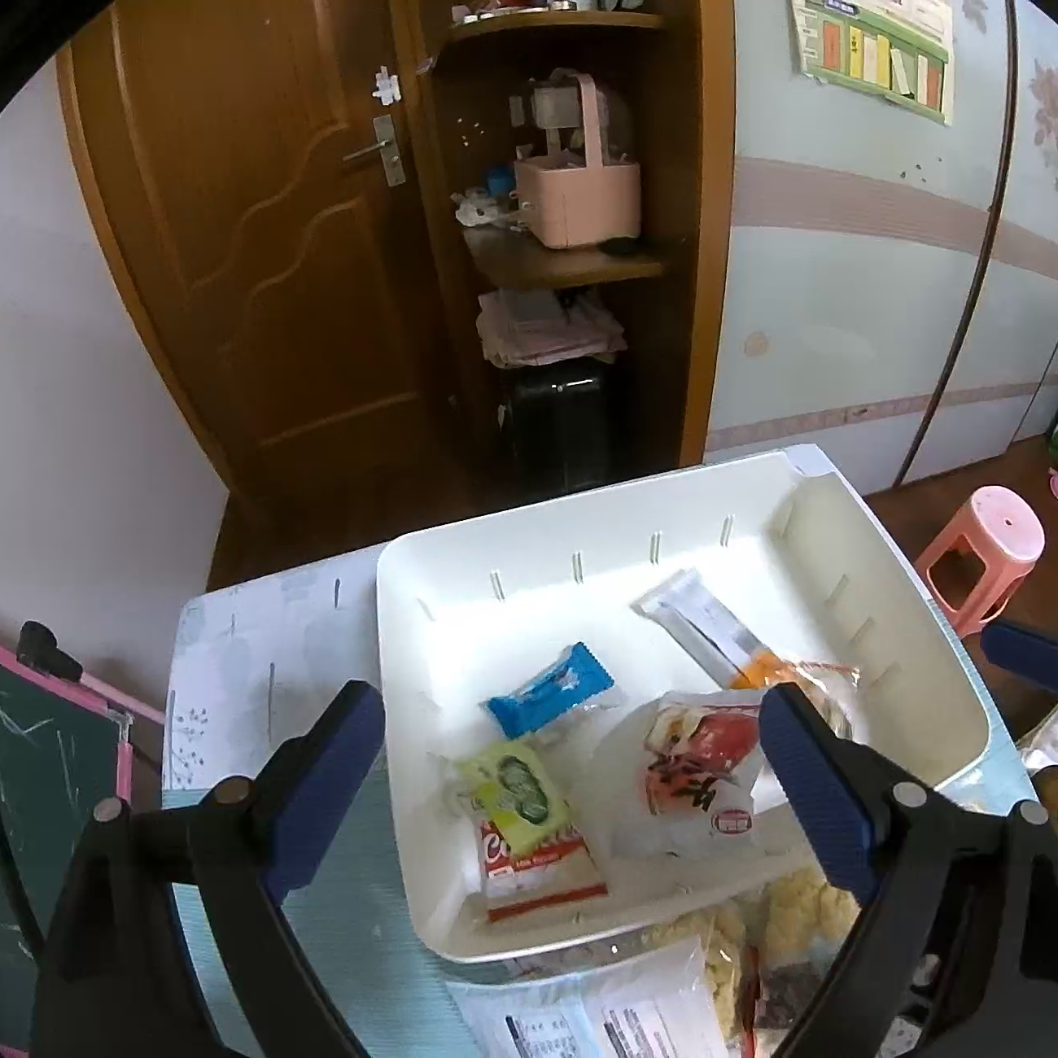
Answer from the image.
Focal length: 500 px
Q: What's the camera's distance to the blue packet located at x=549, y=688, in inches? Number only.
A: 12.2
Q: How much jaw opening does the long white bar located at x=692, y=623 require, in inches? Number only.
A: 1.6
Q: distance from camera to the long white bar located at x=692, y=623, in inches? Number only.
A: 13.2
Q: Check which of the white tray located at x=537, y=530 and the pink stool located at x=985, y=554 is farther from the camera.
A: pink stool
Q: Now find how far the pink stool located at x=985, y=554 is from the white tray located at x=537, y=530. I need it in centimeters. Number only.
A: 108.2
